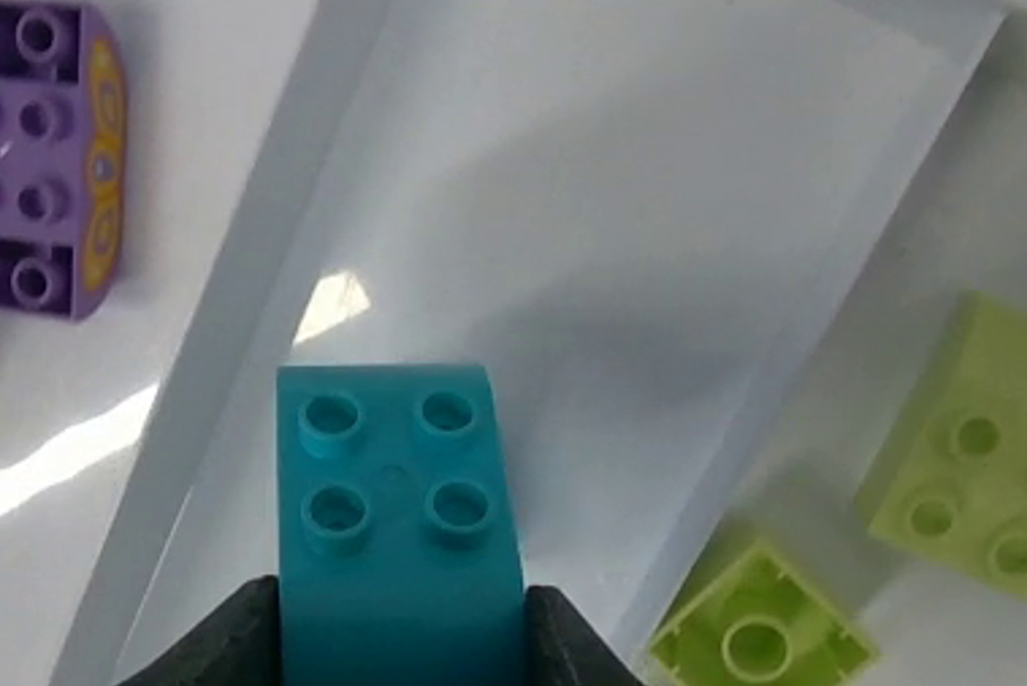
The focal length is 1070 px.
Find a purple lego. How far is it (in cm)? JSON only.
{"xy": [31, 66], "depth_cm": 21.2}
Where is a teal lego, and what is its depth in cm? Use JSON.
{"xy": [399, 532], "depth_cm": 14.1}
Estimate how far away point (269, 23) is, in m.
0.21
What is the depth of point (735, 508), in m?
0.21
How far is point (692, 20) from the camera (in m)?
0.20
